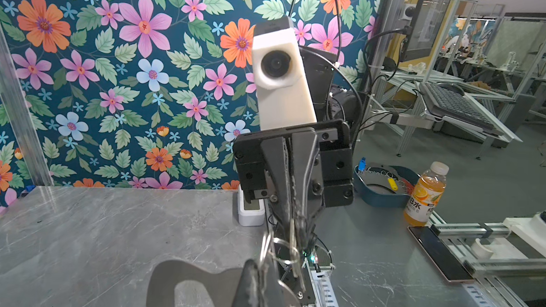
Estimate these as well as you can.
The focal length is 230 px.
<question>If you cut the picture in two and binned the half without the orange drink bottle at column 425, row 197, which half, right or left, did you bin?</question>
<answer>left</answer>
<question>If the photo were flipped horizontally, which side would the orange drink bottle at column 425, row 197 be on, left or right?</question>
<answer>left</answer>
